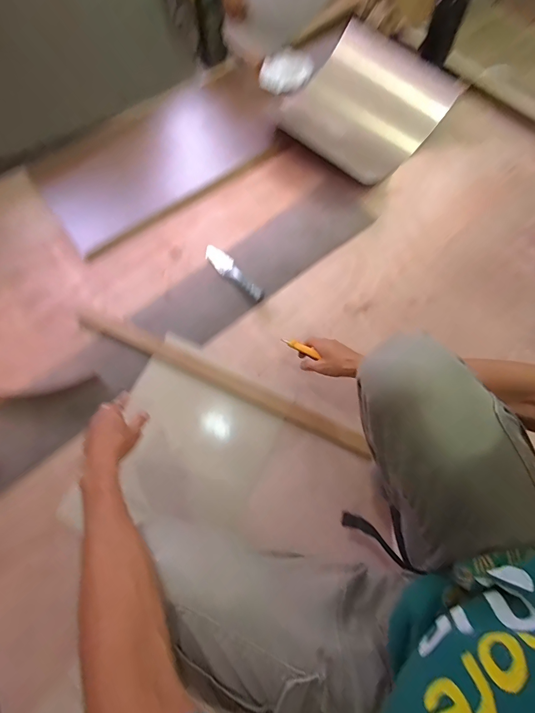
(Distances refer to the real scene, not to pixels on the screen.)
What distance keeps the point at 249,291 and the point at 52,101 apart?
0.82m

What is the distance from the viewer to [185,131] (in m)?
1.10

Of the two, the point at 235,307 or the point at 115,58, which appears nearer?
the point at 235,307

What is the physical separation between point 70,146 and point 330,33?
1130 mm

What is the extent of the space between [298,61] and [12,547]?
159.2 centimetres

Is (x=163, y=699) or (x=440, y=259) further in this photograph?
(x=440, y=259)

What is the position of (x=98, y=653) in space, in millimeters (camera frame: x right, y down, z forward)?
(-136, 239, 281)

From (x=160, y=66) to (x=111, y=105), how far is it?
0.18 m

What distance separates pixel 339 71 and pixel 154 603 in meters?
1.27

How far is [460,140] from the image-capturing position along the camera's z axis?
3.835 feet

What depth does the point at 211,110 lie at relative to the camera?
111.8 cm

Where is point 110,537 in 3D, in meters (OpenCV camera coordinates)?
(-0.165, 0.190, 0.367)

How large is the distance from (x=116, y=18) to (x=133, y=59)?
0.09 m

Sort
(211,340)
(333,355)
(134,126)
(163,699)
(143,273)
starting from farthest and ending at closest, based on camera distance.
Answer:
(134,126)
(143,273)
(211,340)
(333,355)
(163,699)

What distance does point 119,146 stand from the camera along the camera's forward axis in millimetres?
1103

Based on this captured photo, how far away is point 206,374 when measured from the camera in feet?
2.61

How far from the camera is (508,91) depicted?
1105mm

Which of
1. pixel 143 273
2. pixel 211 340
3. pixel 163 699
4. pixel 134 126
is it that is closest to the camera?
pixel 163 699

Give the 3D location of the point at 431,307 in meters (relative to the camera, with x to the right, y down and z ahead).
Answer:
(0.420, -0.125, 0.893)

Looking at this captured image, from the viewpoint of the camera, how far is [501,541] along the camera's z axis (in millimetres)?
342

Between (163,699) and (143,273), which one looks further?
(143,273)

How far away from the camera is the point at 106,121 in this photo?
1.06 meters

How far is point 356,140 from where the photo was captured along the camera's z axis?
94.8 cm
